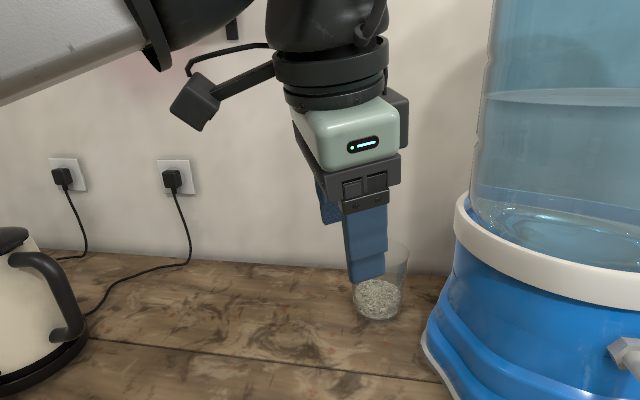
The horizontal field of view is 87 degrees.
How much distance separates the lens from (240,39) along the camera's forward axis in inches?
25.71

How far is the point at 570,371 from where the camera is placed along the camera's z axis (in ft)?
1.215

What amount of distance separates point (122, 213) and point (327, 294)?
0.568 m

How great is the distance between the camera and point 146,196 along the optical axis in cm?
82.9

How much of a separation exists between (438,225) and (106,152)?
0.785 meters

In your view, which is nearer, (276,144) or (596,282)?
(596,282)

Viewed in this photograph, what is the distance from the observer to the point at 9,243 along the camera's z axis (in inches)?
19.56

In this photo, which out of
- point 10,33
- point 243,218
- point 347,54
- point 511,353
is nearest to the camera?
point 10,33

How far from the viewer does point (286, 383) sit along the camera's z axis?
1.669 ft

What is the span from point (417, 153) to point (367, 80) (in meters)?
0.509

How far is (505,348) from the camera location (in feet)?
1.339

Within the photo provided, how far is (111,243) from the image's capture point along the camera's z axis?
2.969 ft

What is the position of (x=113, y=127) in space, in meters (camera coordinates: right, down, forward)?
(-0.476, -0.167, 0.776)

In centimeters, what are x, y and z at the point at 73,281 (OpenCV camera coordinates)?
(-57.7, 19.1, 78.9)

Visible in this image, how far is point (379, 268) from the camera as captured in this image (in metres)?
0.255

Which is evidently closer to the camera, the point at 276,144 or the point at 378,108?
the point at 378,108

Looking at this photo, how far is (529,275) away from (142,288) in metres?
0.743

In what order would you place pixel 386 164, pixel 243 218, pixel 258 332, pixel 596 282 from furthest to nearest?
pixel 243 218 → pixel 258 332 → pixel 596 282 → pixel 386 164

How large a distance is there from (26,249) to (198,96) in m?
0.516

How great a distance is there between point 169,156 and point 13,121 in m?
0.414

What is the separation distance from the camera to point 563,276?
33.8 centimetres

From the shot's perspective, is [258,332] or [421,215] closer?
[258,332]

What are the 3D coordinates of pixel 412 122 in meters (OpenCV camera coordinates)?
(0.178, -0.149, 0.649)
